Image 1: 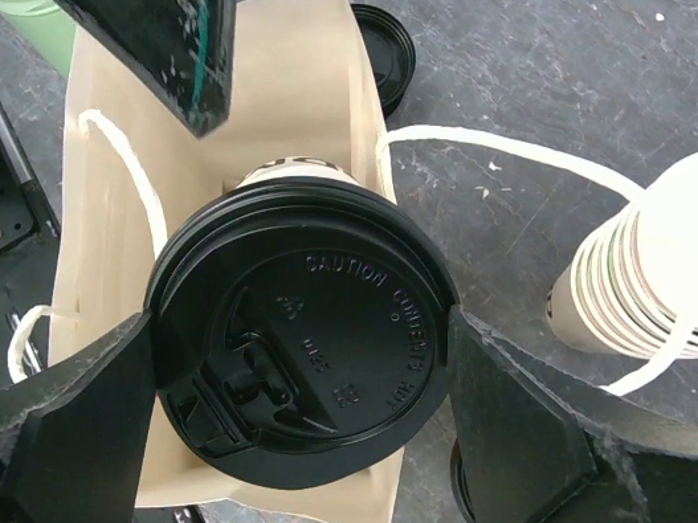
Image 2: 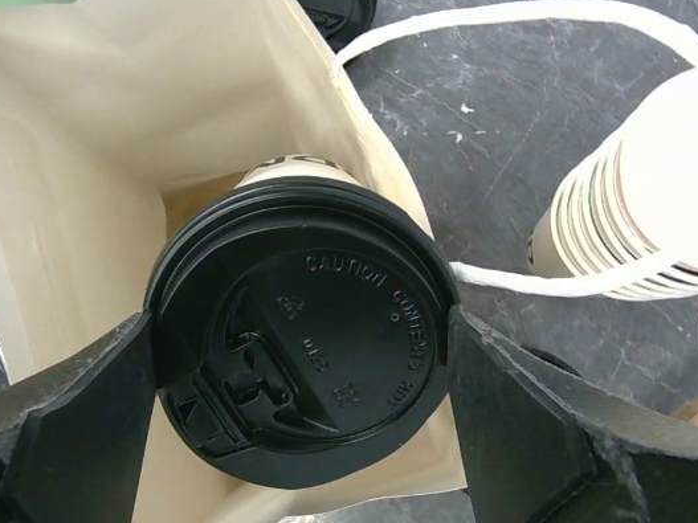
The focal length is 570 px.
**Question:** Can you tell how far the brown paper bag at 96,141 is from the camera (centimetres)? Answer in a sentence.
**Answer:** In camera coordinates, the brown paper bag at 96,141 has a depth of 27.8 centimeters.

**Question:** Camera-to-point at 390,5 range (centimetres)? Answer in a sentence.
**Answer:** The camera sees the point at 390,5 at a depth of 48.3 centimeters.

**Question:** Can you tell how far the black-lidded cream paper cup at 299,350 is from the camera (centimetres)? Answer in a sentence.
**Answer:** In this image, the depth of the black-lidded cream paper cup at 299,350 is roughly 14.8 centimeters.

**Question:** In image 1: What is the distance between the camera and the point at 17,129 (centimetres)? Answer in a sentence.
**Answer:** The point at 17,129 lies at roughly 52.9 centimeters from the camera.

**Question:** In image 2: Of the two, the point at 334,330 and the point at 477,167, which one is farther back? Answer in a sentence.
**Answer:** Depth comparison of the point at 334,330 and the point at 477,167: the farther is the point at 477,167.

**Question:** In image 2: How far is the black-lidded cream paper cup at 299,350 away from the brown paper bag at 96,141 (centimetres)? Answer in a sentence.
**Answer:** Measured point to point, the black-lidded cream paper cup at 299,350 and the brown paper bag at 96,141 are 19.2 centimeters apart.

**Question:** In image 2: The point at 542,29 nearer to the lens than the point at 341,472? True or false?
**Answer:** false

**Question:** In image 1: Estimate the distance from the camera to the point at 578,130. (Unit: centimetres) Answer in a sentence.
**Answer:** From the lens, the point at 578,130 is about 49.8 centimeters away.

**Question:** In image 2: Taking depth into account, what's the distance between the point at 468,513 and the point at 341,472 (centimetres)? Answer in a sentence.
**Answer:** The real-world distance between the point at 468,513 and the point at 341,472 is approximately 29.7 centimeters.

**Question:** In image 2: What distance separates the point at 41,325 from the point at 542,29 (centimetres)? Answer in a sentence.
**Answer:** The distance separating the point at 41,325 and the point at 542,29 is roughly 43.6 centimeters.

